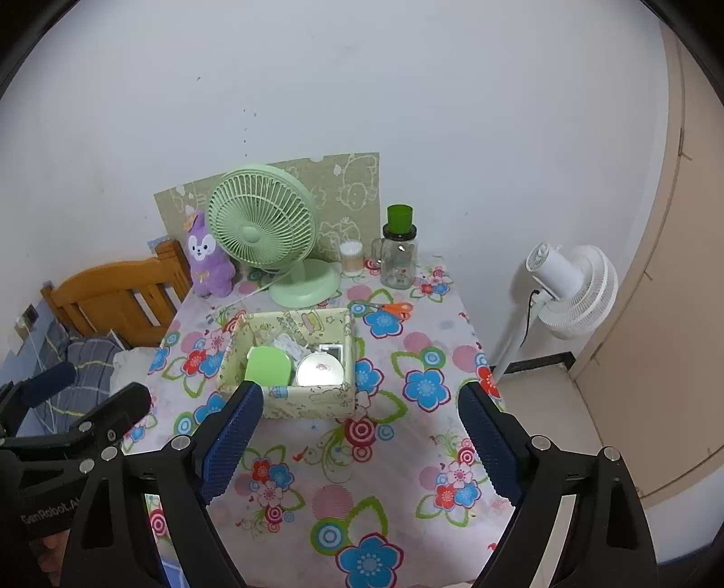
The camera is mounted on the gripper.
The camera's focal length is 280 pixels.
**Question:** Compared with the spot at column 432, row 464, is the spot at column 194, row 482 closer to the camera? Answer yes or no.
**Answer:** yes

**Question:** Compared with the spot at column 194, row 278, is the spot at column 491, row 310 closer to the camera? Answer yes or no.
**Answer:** no

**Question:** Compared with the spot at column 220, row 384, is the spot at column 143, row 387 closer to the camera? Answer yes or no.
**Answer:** yes

